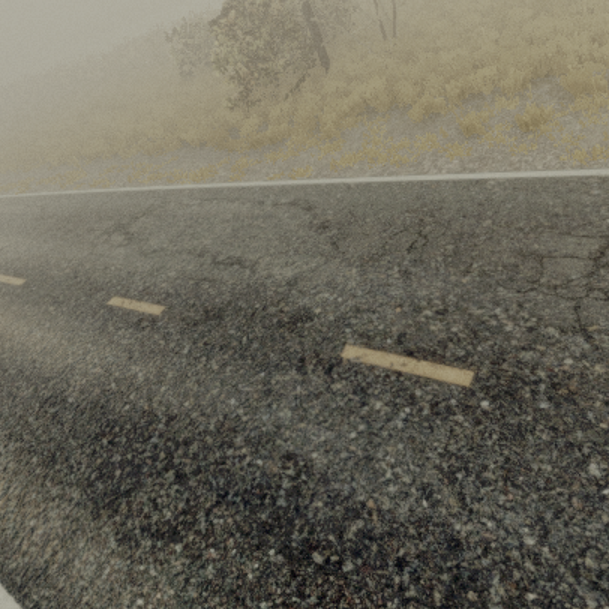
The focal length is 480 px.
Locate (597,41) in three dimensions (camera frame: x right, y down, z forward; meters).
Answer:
(6.09, -5.47, 9.05)

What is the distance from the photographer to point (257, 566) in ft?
14.9

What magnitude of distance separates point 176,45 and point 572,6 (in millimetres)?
21612

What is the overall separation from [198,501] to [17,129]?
98.8 feet

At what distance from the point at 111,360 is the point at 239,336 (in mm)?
2190

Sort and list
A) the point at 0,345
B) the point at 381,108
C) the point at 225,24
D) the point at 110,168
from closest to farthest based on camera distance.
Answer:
the point at 0,345 < the point at 381,108 < the point at 225,24 < the point at 110,168

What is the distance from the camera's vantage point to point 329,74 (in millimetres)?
13300

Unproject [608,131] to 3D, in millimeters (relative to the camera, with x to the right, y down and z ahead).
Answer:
(4664, -2669, 6875)

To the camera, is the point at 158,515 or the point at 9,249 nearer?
the point at 158,515

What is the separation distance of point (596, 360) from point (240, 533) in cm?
361

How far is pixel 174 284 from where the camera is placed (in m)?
8.25

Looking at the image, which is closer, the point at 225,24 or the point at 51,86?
the point at 225,24

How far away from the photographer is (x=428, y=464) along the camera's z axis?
4.43 m

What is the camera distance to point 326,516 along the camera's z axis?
453 cm

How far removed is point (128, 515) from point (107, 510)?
33cm

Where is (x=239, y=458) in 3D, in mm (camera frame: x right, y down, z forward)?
(-667, 1551, 5325)

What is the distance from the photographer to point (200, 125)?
13479 millimetres

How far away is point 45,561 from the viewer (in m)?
5.58

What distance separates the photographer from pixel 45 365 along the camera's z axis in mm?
8121

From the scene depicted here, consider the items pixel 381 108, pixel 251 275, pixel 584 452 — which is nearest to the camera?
pixel 584 452

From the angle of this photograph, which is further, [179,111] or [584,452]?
[179,111]

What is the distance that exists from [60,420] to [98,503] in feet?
5.72

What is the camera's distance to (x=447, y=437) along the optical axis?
4.50 metres
